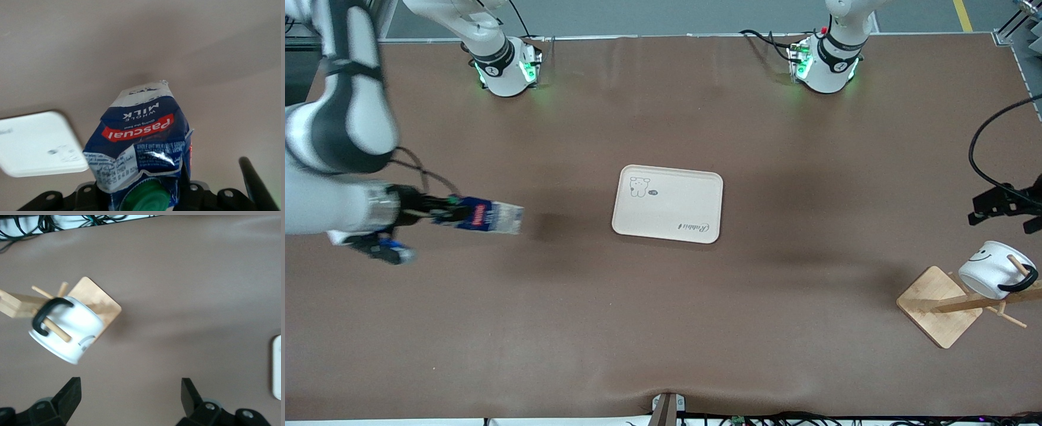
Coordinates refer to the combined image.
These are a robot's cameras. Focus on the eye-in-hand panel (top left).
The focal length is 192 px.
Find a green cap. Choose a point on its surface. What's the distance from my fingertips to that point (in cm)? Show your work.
Where the fingertips would meet: pixel (145, 170), depth ≈ 16.4 cm
Green cap: pixel (144, 203), depth ≈ 11.8 cm
Forward = object depth - fingertip depth = 11.8 - 16.4 = -4.6 cm
Right of the fingertips ≈ 0.2 cm
Down from the fingertips ≈ 0.4 cm
Distance = sqrt(forward^2 + right^2 + down^2) = sqrt((-4.6)^2 + 0.2^2 + 0.4^2) = 4.6 cm
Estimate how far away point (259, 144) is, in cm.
48.4
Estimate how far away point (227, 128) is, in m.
0.470
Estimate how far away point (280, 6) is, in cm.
33.3
